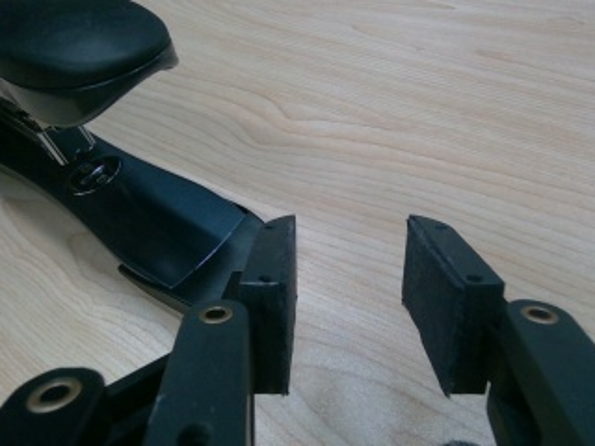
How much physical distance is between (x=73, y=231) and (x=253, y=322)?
159 millimetres

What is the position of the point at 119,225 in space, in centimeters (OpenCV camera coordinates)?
(-7.6, 0.1, 17.6)

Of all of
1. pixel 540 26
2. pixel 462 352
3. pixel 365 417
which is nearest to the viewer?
pixel 462 352

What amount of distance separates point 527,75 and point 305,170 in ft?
0.466

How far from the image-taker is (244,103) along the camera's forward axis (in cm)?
24.7

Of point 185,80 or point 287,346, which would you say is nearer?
point 287,346

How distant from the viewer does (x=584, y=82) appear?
0.213m

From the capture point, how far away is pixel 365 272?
0.159 metres

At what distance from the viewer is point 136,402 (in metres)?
0.065

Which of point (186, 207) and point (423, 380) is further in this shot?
point (186, 207)

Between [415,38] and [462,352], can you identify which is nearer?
[462,352]

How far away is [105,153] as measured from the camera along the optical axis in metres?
0.205

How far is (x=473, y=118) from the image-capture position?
208mm

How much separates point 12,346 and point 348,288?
0.436 feet

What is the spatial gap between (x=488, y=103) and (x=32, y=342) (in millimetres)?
240

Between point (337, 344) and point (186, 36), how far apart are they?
27.5cm

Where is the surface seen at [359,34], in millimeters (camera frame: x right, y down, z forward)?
(44, -132, 281)

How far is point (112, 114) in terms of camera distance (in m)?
0.260

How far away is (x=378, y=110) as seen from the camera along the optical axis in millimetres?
223

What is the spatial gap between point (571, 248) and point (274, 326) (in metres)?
0.135

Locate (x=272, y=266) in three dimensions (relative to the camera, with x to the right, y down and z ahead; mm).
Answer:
(-5, 8, 78)

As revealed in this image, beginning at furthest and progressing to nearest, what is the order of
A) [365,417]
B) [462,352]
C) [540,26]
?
[540,26], [365,417], [462,352]

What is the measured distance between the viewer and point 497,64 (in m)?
0.235
